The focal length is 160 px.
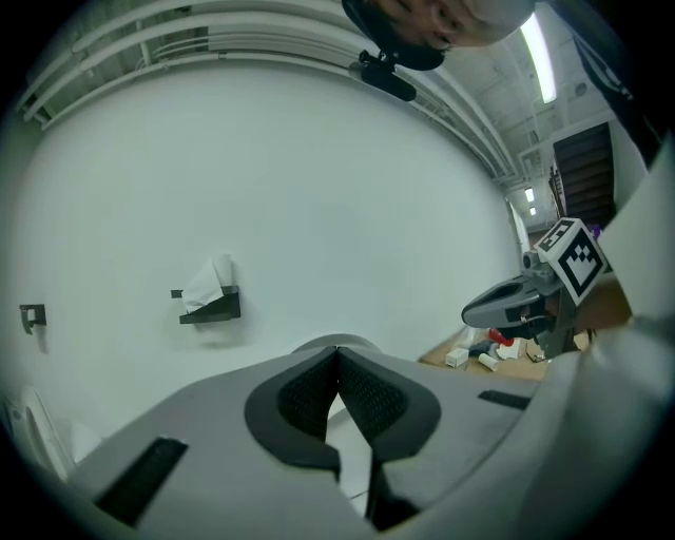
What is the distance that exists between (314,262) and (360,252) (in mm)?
189

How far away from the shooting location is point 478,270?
3.475 feet

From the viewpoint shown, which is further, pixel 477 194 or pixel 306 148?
pixel 477 194

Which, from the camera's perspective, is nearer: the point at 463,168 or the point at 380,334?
the point at 380,334

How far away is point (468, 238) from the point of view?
3.422 ft

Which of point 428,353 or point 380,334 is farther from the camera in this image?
point 428,353

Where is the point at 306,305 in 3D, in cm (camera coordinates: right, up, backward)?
(-10.4, -12.0, -52.2)

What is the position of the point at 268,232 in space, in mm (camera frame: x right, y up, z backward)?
(-228, 124, -495)

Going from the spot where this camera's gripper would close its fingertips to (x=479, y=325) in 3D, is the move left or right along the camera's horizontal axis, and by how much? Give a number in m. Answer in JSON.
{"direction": "right", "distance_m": 0.178}

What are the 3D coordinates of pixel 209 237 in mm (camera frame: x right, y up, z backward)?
(-403, 101, -418)

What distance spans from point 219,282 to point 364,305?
491mm

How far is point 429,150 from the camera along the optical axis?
1009mm

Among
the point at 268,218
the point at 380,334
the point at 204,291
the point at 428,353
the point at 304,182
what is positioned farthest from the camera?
the point at 428,353

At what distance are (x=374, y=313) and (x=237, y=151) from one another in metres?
0.842

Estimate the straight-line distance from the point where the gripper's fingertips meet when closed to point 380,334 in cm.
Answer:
58.5

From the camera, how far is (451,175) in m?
1.097

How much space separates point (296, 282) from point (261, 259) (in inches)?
5.38

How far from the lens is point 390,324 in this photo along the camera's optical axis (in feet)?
2.133

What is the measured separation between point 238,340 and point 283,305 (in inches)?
7.11

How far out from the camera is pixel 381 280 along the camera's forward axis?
2.133 feet

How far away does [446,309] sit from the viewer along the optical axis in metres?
0.818

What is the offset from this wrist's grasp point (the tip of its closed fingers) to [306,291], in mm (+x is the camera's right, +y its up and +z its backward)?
(-113, -20, -417)

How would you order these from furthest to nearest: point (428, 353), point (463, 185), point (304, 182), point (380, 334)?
point (463, 185) > point (428, 353) > point (380, 334) > point (304, 182)

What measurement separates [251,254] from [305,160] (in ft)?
1.430

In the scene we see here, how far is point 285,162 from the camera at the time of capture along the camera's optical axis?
1.763ft

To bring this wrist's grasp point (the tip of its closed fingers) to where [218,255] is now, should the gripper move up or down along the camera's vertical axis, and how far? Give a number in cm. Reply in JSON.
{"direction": "up", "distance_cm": 9.4}

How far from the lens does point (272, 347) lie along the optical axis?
1.522 ft
